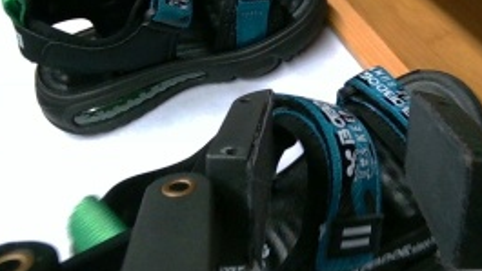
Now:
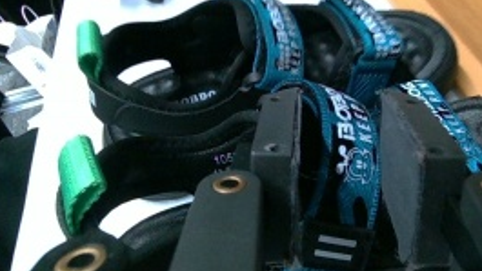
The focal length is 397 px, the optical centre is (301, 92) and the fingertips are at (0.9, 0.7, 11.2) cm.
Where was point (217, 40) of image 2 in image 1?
out of view
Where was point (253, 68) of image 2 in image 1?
[150, 6]
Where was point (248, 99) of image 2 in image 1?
[150, 31]
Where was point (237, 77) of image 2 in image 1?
[138, 15]
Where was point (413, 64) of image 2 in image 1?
[291, 6]
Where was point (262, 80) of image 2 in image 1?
[157, 13]
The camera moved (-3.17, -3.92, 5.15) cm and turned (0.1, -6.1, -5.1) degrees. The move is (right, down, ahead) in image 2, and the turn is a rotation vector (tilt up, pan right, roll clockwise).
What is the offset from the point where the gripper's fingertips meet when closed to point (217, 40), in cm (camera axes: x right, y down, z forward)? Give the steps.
In image 1: out of view, so can't triangulate
Depth ~ 20.4 cm
Right of the camera = (x - centre x) * depth / focal length = (217 - 301) * 20.4 / 397 = -4.3 cm
Down from the camera = (y - centre y) * depth / focal length = (40 - 92) * 20.4 / 397 = -2.7 cm
Offset = (right, down, depth) - fingertips = (-4.3, -2.7, 20.4) - (0.9, 0.7, 11.2) = (-5.2, -3.4, 9.2) cm
Would closing now pinch that exact spot? no
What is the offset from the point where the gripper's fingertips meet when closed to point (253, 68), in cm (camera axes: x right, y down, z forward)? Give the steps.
In image 1: (150, 6)
Lens distortion: small
Without the rotation = (150, 6) rotated by (-0.1, 6.1, 5.1) degrees = (204, -1)
Shift in y = -1 - 68 = -69 px
Pixels from centre = -1 - 92 = -93 px
Depth = (focal length * move down - pixels from centre * move ahead) / shift = (397 * (-3.92) - (-93) * 5.15) / (-69) = (-1556.24 - (-478.95)) / (-69) = -1077.29 / (-69) = 15.6 cm
Right of the camera = (x - centre x) * depth / focal length = (253 - 301) * 15.6 / 397 = -1.9 cm
Down from the camera = (y - centre y) * depth / focal length = (68 - 92) * 15.6 / 397 = -0.9 cm
Offset = (right, down, depth) - fingertips = (-1.9, -0.9, 15.6) - (0.9, 0.7, 11.2) = (-2.8, -1.6, 4.4) cm
Would closing now pinch that exact spot? no
